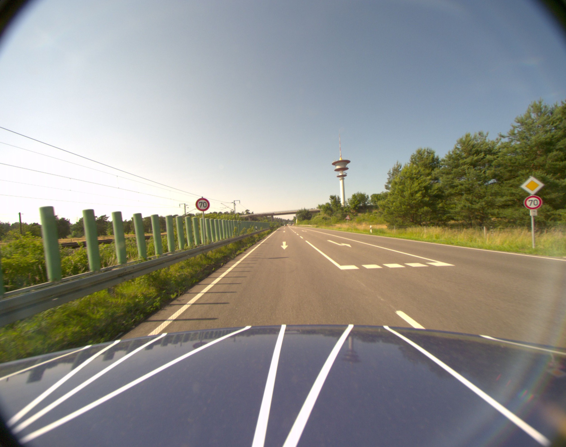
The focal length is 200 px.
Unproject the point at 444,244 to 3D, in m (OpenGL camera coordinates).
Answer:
(9.79, -1.16, -12.11)

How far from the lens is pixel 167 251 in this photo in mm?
6425

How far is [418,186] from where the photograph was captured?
23.8 metres

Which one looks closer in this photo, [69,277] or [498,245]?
[69,277]

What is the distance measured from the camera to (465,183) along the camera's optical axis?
20.9 m

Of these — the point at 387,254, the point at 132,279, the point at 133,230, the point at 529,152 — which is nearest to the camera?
the point at 132,279

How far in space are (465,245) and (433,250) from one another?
9.65ft

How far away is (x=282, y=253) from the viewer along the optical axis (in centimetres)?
1107

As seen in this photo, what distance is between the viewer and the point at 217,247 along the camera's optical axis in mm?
10081

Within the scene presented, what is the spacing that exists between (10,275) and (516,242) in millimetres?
19018

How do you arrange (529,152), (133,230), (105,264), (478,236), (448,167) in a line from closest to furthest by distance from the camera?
(133,230), (105,264), (478,236), (529,152), (448,167)

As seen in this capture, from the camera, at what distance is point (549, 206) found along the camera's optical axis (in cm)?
1768

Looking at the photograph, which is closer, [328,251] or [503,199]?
[328,251]

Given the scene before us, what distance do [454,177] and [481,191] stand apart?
12.5ft

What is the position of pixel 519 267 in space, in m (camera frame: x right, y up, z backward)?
(7.73, -1.37, -6.52)

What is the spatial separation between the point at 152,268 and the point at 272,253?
6725mm

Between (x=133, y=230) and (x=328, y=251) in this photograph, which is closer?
(x=133, y=230)

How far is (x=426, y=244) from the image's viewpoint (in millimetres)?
13325

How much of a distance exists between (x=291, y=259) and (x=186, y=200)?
17.3 ft

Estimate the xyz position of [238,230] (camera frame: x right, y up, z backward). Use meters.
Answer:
(-3.62, -0.39, -15.70)

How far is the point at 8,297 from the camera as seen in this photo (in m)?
4.59

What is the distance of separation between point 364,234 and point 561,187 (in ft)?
49.7

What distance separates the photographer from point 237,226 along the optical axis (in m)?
15.7
